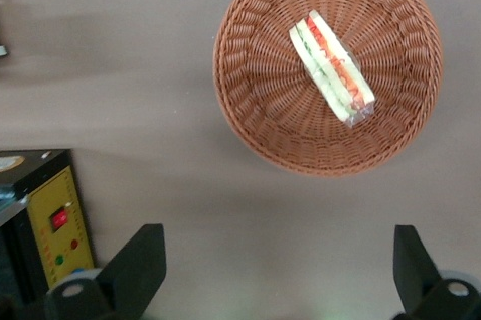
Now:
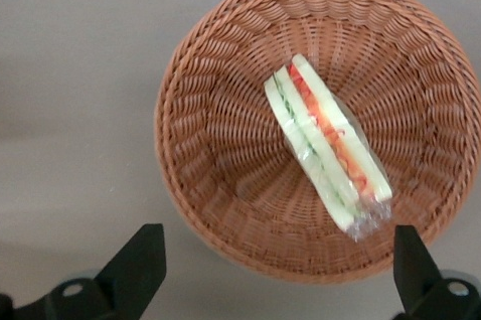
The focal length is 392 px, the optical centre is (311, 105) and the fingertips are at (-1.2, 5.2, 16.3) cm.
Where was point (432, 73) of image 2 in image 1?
[407, 25]
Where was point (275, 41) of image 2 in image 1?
[296, 2]
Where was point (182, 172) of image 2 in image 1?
[231, 94]
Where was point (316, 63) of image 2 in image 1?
[325, 18]
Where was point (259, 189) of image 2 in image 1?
[283, 110]
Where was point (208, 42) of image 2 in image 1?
[252, 1]
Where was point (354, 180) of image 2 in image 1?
[350, 90]
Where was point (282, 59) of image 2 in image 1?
[301, 14]
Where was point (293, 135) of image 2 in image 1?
[309, 63]
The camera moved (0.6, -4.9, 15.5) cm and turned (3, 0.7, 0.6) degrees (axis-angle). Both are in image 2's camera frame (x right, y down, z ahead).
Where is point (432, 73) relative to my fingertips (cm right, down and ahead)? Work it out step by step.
Match in image 1: (407, 25)
Lens distortion: small
Without the rotation = (407, 25) rotated by (-3, -0.7, -0.6) degrees = (400, 45)
Disparity in x = 400 - 432 = -32 px
Pixels from centre = 400 - 311 = 89 px
Depth = (focal length × move right - pixels from centre × move ahead) / disparity = (392 × 0.6 - 89 × 15.5) / (-32) = (235.2 - 1379.5) / (-32) = -1144.3 / (-32) = 35.8 cm
Right of the camera = (x - centre x) × depth / focal length = (432 - 311) × 35.8 / 392 = 11.1 cm
Down from the camera = (y - centre y) × depth / focal length = (73 - 105) × 35.8 / 392 = -2.9 cm
Offset = (right, down, depth) - fingertips = (11.1, -2.9, 35.8) - (-1.2, 5.2, 16.3) = (12.3, -8.1, 19.5) cm
Is that point where the fingertips would close? no
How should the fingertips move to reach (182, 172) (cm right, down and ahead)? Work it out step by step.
Match in image 1: (231, 94)
Lens distortion: small
Without the rotation = (231, 94) rotated by (-3, -0.7, -0.6) degrees = (226, 115)
Disparity in y = 115 - 172 = -57 px
Pixels from centre = 115 - 105 = 10 px
Depth = (focal length × move down - pixels from centre × move ahead) / disparity = (392 × (-4.9) - 10 × 15.5) / (-57) = (-1920.8 - 155) / (-57) = -2075.8 / (-57) = 36.4 cm
Right of the camera = (x - centre x) × depth / focal length = (182 - 311) × 36.4 / 392 = -12.0 cm
Down from the camera = (y - centre y) × depth / focal length = (172 - 105) × 36.4 / 392 = 6.2 cm
Offset = (right, down, depth) - fingertips = (-12.0, 6.2, 36.4) - (-1.2, 5.2, 16.3) = (-10.8, 1.0, 20.1) cm
Is that point where the fingertips would close? no
